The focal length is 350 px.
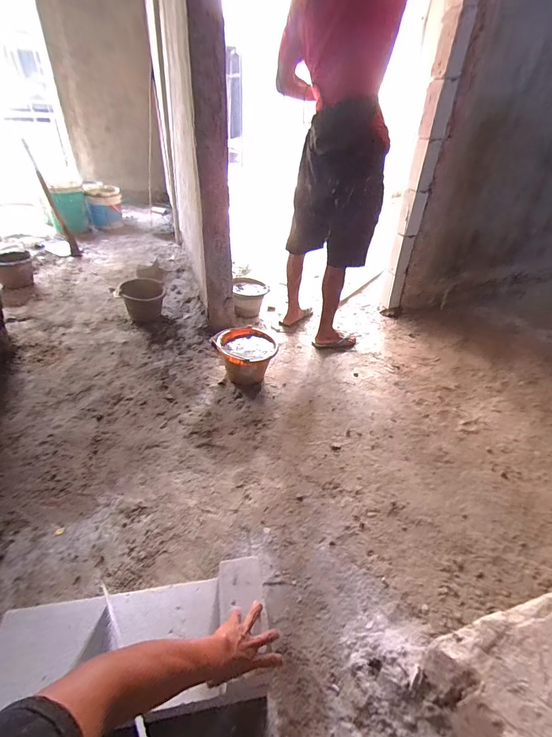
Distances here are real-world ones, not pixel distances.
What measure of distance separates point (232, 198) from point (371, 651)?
69.27 inches

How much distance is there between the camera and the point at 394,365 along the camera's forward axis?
1585 millimetres

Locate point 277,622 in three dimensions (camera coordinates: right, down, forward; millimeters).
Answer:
(3, 556, 762)

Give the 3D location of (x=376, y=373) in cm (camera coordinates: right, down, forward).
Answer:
(43.9, 2.0, 152.0)

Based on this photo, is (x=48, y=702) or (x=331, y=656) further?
(x=331, y=656)

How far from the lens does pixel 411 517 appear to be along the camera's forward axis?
96.8 cm

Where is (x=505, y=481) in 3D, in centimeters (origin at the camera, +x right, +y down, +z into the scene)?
(72.2, 35.6, 109.4)

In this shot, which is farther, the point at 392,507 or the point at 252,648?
the point at 392,507

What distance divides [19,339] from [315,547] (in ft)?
5.294

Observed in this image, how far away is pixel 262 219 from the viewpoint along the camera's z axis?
72.97 inches

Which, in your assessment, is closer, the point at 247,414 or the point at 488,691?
the point at 488,691

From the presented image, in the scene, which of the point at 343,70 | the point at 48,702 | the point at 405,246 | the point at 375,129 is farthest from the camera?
the point at 405,246

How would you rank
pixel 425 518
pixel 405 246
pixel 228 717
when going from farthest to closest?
pixel 405 246 → pixel 425 518 → pixel 228 717

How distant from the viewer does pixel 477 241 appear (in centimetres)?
182.4

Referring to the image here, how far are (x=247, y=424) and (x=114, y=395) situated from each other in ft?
1.711

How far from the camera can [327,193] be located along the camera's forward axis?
1.346 meters

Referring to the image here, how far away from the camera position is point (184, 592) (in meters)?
0.729

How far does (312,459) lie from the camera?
112.5cm

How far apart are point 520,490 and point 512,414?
1.207ft

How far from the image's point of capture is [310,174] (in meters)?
1.385

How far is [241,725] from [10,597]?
0.571 meters

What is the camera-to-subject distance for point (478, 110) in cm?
147.9

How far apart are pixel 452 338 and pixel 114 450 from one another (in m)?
1.638
